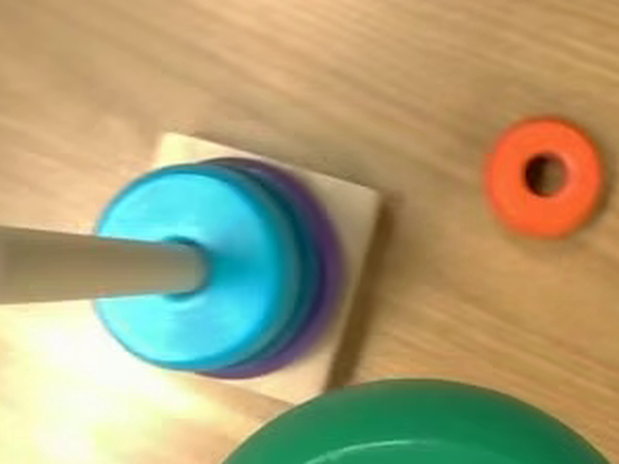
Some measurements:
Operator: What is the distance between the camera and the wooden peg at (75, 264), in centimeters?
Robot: About 17 cm
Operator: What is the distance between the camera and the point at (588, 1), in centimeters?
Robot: About 30 cm
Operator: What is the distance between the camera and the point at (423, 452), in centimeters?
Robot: About 8 cm
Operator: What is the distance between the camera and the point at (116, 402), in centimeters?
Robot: About 33 cm
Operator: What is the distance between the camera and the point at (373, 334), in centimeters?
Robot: About 31 cm
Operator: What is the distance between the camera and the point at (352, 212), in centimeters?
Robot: About 30 cm
